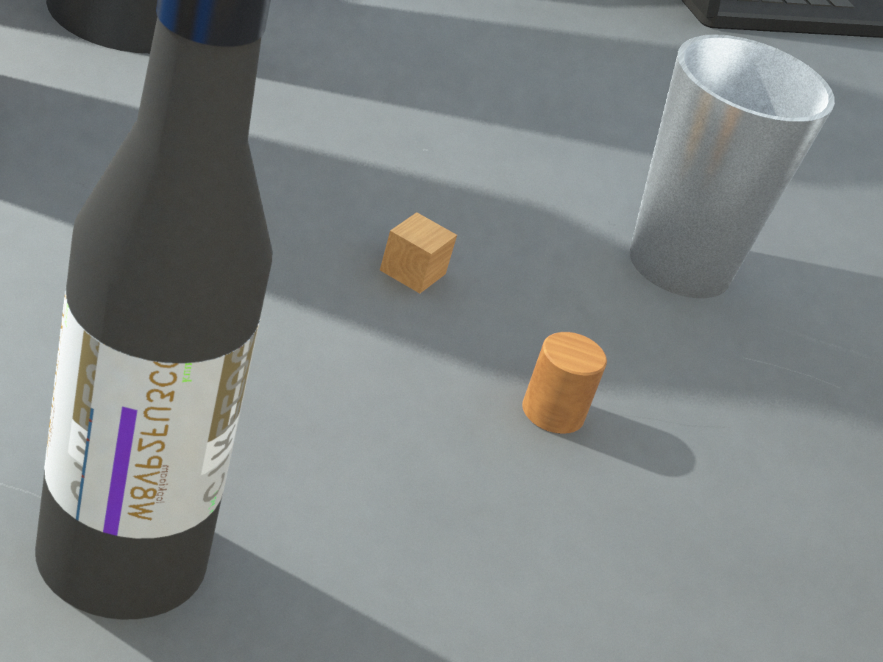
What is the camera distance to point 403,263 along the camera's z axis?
0.730 meters

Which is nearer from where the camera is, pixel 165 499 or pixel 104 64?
pixel 165 499

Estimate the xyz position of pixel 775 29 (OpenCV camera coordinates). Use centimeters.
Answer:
(21.7, -19.6, 104.6)

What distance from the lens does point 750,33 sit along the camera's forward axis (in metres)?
1.039

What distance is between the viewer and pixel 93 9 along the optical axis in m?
0.825

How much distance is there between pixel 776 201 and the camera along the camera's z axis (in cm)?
75.5

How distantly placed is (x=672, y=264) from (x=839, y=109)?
10.60 inches

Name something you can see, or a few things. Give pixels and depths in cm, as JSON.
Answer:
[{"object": "cube", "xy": [418, 252], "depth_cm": 72.2}, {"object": "bottle", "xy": [159, 326], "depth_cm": 46.9}]

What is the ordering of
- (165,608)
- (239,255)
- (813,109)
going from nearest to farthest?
1. (239,255)
2. (165,608)
3. (813,109)

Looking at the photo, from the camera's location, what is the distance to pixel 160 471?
50.5 centimetres

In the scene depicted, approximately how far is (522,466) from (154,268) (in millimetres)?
239

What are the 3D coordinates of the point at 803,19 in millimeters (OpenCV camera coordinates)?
(236, -203, 1049)

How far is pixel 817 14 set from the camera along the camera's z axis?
3.469 ft

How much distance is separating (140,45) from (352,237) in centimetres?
17.5

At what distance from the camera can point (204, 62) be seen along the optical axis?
1.421 feet

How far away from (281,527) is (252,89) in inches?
8.01

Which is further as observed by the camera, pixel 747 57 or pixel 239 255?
pixel 747 57

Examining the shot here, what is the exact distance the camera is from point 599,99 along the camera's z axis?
0.919 metres
